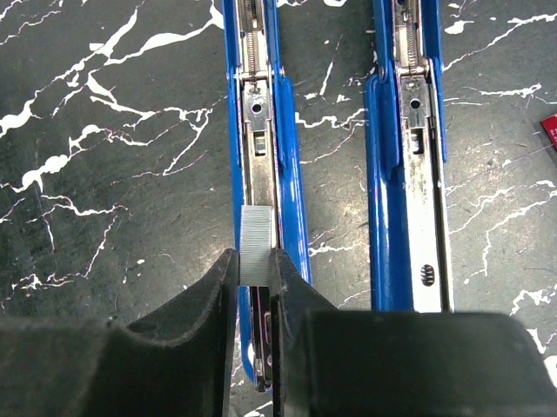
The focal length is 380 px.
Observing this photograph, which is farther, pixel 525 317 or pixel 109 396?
pixel 525 317

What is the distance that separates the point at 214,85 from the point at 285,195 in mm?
70

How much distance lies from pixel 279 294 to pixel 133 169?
0.433ft

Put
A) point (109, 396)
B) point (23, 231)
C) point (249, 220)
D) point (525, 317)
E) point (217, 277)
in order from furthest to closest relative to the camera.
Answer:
point (23, 231) → point (525, 317) → point (249, 220) → point (217, 277) → point (109, 396)

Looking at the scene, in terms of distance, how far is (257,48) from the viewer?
0.545 ft

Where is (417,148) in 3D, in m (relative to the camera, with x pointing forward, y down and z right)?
(0.157, -0.025, 0.058)

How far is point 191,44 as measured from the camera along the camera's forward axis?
0.195 meters

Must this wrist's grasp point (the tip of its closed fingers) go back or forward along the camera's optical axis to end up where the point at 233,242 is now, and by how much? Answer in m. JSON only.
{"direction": "forward", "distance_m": 0.040}

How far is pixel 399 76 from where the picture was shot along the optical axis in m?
0.158

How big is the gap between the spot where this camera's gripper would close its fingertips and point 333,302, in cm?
5.7

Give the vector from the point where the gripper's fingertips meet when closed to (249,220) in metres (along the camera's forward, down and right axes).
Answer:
(0.001, -0.014, -0.002)

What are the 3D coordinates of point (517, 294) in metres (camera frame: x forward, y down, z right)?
(0.176, 0.040, 0.112)

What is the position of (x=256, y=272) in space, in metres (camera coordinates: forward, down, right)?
(0.147, 0.025, -0.009)

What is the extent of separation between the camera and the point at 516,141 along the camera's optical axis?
0.587 feet

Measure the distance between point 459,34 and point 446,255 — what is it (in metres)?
0.110

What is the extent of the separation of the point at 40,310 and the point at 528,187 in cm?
25.4

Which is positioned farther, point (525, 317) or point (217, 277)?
point (525, 317)

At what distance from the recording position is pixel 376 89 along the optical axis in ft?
0.577

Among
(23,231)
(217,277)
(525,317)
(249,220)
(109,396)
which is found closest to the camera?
(109,396)

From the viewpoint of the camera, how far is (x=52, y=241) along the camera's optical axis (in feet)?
0.649

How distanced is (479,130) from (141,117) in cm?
16.9

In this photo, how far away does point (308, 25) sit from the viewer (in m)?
0.189

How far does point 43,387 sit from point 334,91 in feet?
0.589

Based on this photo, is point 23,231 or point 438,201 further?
point 23,231

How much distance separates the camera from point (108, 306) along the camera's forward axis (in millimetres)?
194

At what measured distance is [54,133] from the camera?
20.0 centimetres

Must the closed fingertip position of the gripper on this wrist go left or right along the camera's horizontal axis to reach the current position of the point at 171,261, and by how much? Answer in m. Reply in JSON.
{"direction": "left", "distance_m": 0.045}
